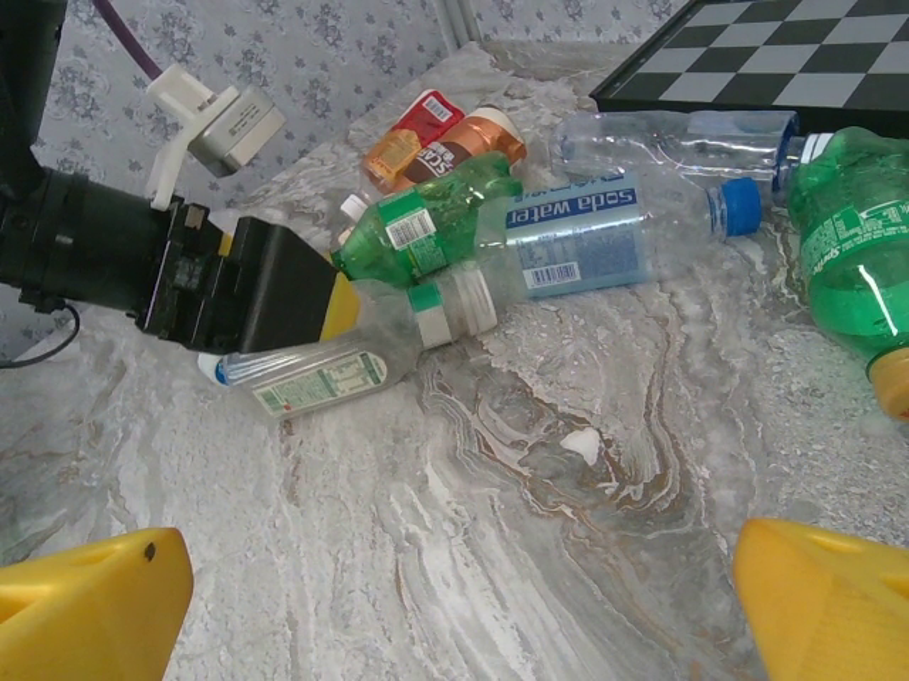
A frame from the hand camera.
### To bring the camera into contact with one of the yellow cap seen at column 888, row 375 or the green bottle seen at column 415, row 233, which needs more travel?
the green bottle

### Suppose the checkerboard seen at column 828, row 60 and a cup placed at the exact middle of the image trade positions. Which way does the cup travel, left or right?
right

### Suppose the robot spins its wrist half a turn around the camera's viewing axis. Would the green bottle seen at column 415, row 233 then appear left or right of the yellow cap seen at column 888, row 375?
right

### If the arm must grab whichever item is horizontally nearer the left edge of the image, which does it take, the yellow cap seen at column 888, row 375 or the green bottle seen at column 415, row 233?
the green bottle

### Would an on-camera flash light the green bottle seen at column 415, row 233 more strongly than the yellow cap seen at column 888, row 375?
no

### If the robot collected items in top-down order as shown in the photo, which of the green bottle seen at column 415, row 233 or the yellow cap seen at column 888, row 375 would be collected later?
the yellow cap

